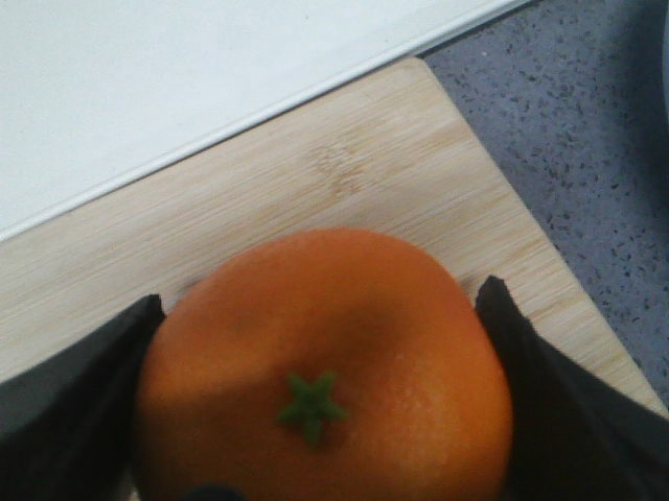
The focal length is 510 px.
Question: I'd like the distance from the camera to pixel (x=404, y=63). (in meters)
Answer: Close to 0.167 meters.

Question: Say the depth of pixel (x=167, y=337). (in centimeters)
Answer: It's about 9.2 centimeters away.

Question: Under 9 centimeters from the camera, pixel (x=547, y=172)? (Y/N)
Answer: N.

